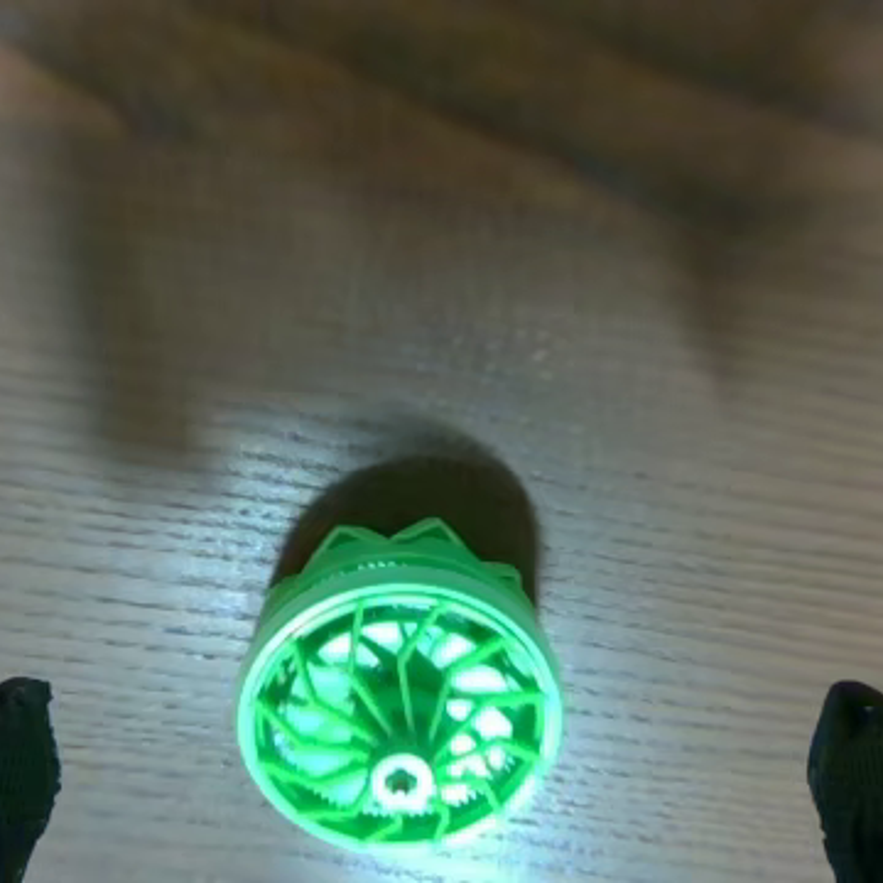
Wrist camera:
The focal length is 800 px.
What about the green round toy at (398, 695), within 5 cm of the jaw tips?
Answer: yep
